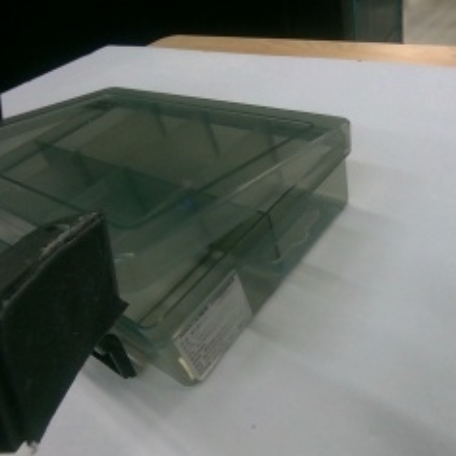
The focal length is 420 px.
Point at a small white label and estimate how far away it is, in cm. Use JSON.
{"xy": [219, 323], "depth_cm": 16.2}
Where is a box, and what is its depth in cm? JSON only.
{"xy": [211, 176], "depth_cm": 20.3}
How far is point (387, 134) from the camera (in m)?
0.28
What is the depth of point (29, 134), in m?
0.27
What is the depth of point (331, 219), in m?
0.22
